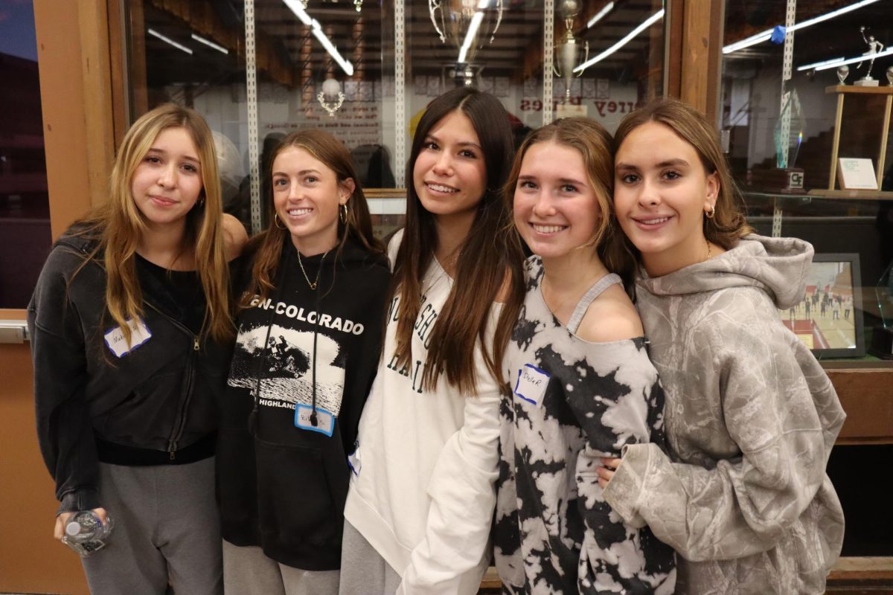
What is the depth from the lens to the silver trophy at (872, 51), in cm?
260.7
